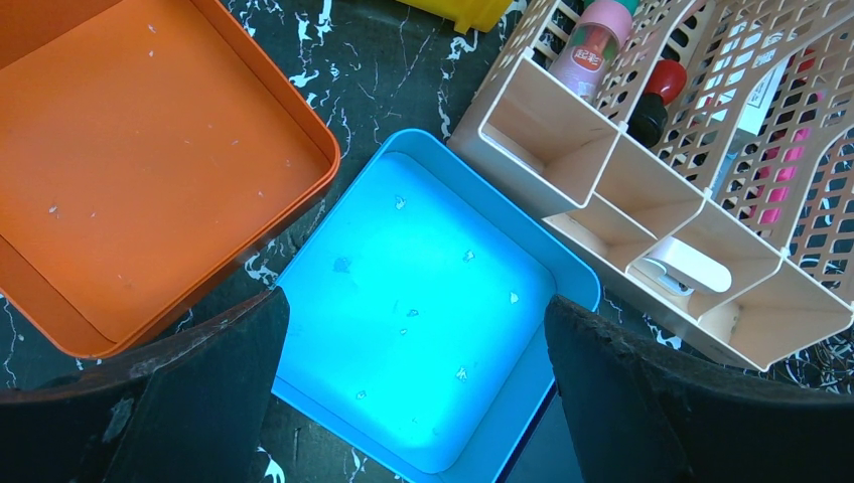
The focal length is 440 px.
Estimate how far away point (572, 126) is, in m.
0.301
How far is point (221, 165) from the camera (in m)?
0.295
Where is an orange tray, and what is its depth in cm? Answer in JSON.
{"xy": [152, 151], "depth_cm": 28.4}
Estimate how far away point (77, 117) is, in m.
0.274
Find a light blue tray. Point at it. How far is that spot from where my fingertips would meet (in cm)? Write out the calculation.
Where the fingertips would meet: at (412, 297), depth: about 14.9 cm
Light blue tray: at (383, 222), depth: about 32.3 cm
Ahead = object depth - fingertip depth = 32.3 - 14.9 = 17.4 cm
Right of the fingertips: about -2.4 cm
Down from the fingertips: about -3.5 cm
Distance = sqrt(ahead^2 + right^2 + down^2) = sqrt(17.4^2 + (-2.4)^2 + (-3.5)^2) = 17.9 cm
